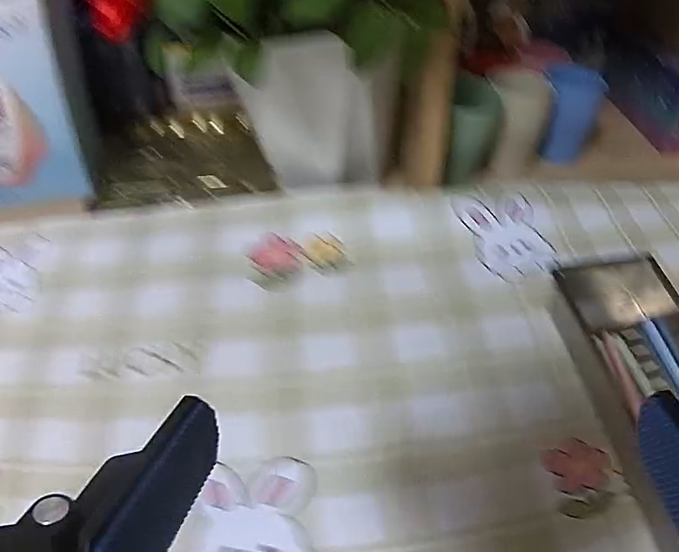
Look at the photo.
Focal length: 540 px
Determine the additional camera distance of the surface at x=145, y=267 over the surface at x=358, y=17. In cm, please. 11.4 centimetres
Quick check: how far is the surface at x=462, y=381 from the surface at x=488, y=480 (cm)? 7.4 centimetres
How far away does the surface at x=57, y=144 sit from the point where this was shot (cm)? 50.1 centimetres
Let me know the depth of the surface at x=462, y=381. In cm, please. 34.9 centimetres
